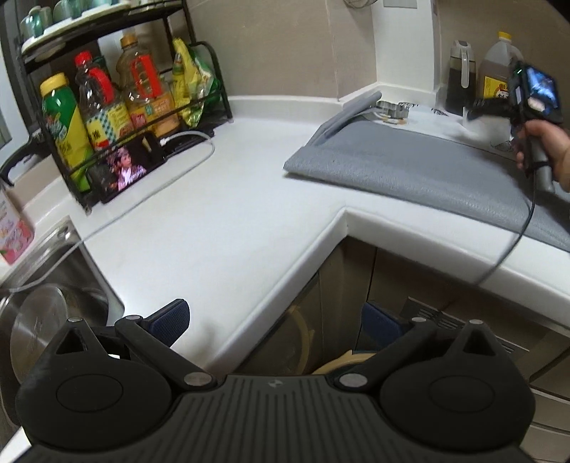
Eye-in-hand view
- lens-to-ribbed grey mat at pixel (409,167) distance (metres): 0.31
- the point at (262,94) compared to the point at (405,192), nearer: point at (405,192)
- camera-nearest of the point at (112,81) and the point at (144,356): point at (144,356)
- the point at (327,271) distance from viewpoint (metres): 0.34
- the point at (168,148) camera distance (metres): 0.51
